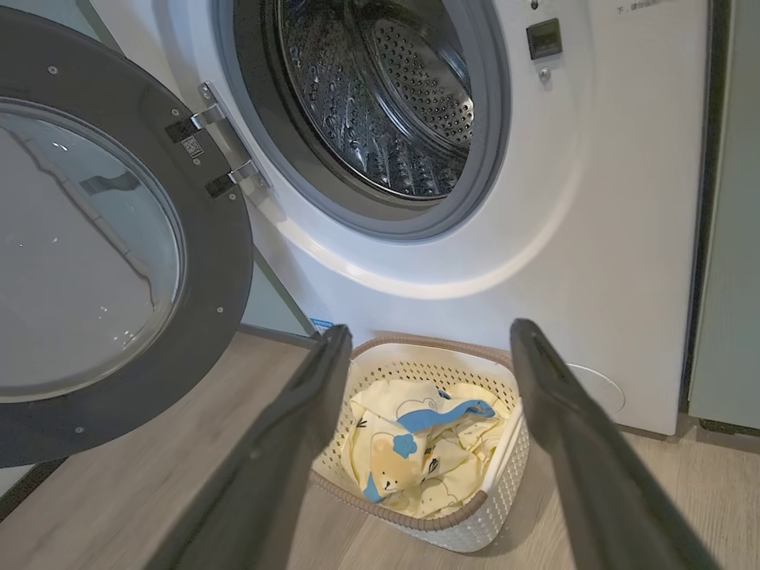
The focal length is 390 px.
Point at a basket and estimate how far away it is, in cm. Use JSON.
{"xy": [400, 357], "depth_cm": 59.6}
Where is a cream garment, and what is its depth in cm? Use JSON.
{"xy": [424, 436], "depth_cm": 45.6}
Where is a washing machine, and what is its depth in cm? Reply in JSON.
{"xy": [545, 165], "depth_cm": 32.0}
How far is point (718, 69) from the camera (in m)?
0.22
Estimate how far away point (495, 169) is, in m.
0.35
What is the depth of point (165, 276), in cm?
45.9
